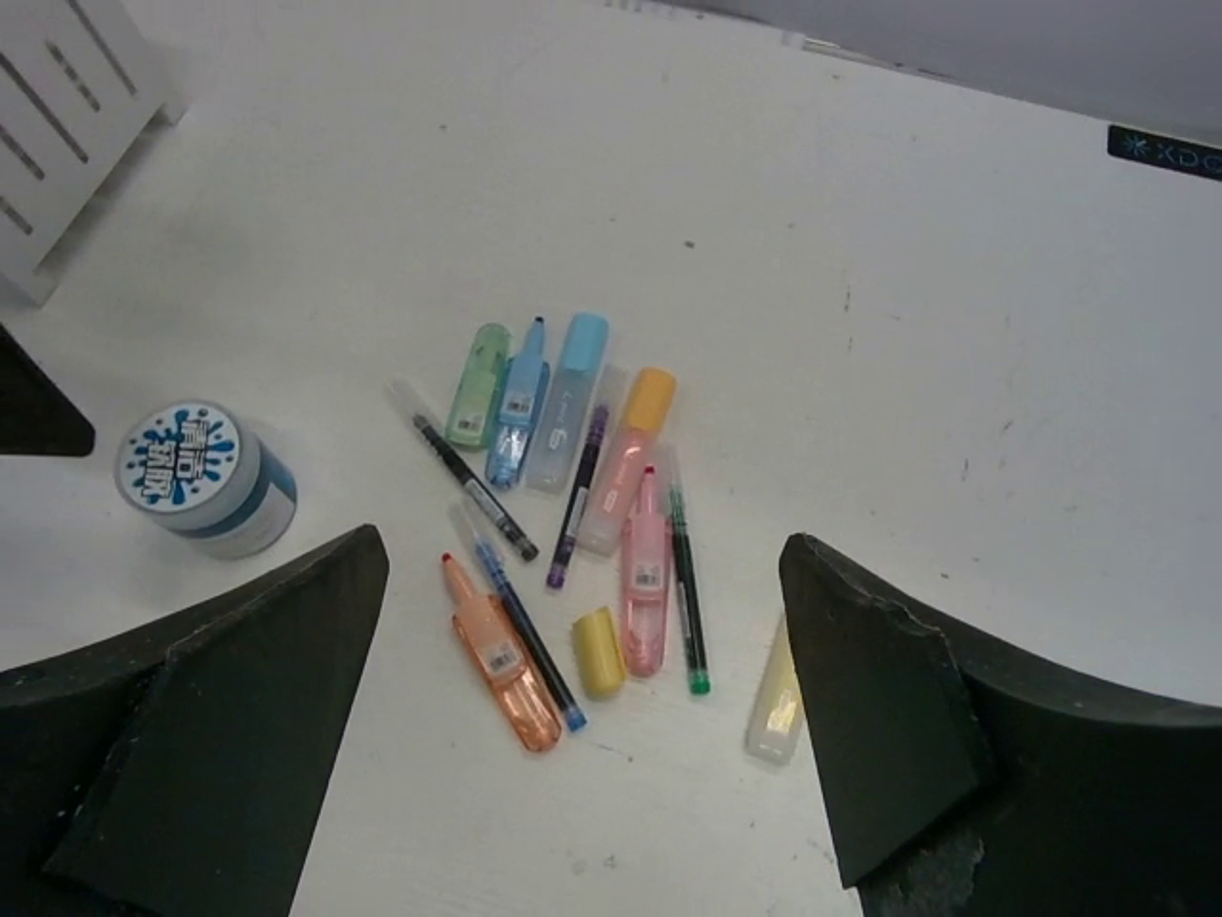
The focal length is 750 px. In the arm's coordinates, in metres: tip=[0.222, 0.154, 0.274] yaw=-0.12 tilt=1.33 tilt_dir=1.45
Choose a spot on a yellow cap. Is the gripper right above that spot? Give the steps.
Yellow cap: pixel (600, 658)
Going straight down, the gripper lands at: (601, 717)
Error right in the picture ~ 0.000 m
Error up in the picture ~ 0.027 m
Picture right, in the arm's axes = (cos(yaw), sin(yaw)) = (cos(-0.12), sin(-0.12)) = (0.993, -0.120)
Picture up, in the arm's axes = (-sin(yaw), cos(yaw)) = (0.120, 0.993)
Move = error right * picture right + error up * picture up = 0.000 * (0.993, -0.120) + 0.027 * (0.120, 0.993) = (0.003, 0.027) m
Goal = tip + move = (0.222, 0.154) + (0.003, 0.027) = (0.225, 0.181) m
Length of the move = sqrt(0.003**2 + 0.027**2) = 0.027 m
Lined up (within 0.02 m)? 0.027 >= 0.02, so no
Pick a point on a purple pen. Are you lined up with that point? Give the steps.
Purple pen: pixel (613, 381)
Going straight down, the gripper lands at: (601, 717)
Error right in the picture ~ 0.005 m
Error up in the picture ~ 0.199 m
Picture right, in the arm's axes = (cos(yaw), sin(yaw)) = (cos(-0.12), sin(-0.12)) = (0.993, -0.120)
Picture up, in the arm's axes = (-sin(yaw), cos(yaw)) = (0.120, 0.993)
Move = error right * picture right + error up * picture up = 0.005 * (0.993, -0.120) + 0.199 * (0.120, 0.993) = (0.029, 0.197) m
Goal = tip + move = (0.222, 0.154) + (0.029, 0.197) = (0.251, 0.351) m
Length of the move = sqrt(0.029**2 + 0.197**2) = 0.199 m
Lined up (within 0.02 m)? 0.199 >= 0.02, so no
